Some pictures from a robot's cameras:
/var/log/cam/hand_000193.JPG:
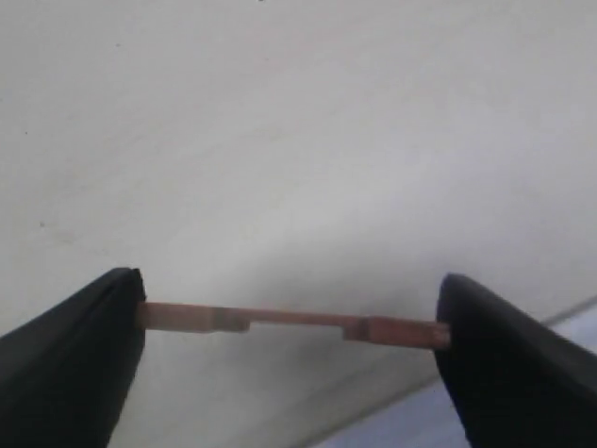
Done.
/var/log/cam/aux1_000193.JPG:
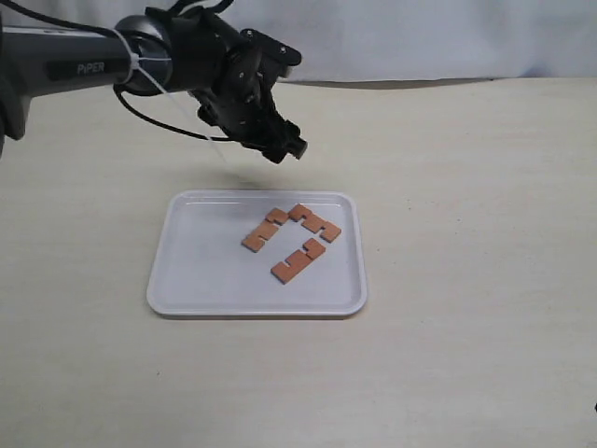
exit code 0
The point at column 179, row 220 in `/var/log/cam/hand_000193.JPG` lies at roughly 203 millimeters from the camera.
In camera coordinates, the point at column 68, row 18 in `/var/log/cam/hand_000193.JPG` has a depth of 228 millimeters.
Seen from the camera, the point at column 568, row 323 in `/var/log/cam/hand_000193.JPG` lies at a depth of 169 millimeters.
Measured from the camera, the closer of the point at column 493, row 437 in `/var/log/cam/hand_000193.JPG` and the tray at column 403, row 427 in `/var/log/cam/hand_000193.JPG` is the point at column 493, row 437 in `/var/log/cam/hand_000193.JPG`.
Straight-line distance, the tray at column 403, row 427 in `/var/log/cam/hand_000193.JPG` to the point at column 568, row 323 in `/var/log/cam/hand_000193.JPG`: 70 millimeters.
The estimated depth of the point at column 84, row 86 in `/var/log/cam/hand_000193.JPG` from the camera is 221 millimeters.
